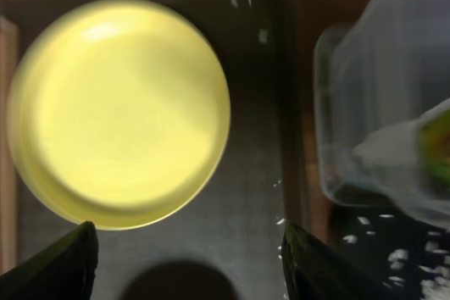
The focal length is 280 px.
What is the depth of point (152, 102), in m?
0.236
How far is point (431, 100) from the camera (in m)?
0.208
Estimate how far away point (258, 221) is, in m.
0.219
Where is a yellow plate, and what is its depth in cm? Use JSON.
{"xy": [119, 113], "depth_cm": 24.0}
